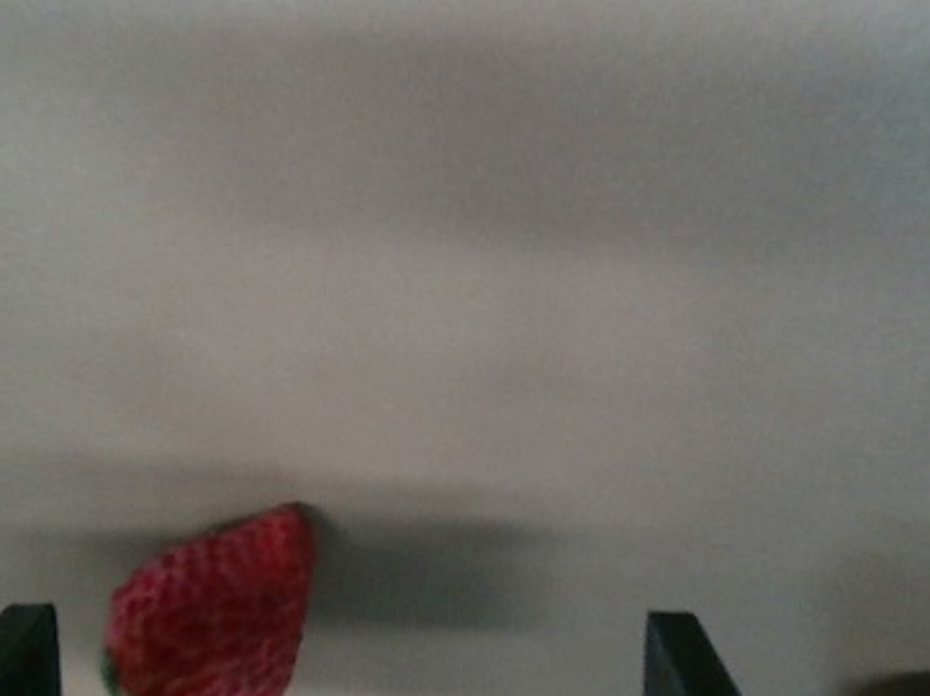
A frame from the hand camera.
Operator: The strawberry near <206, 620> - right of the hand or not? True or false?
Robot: false
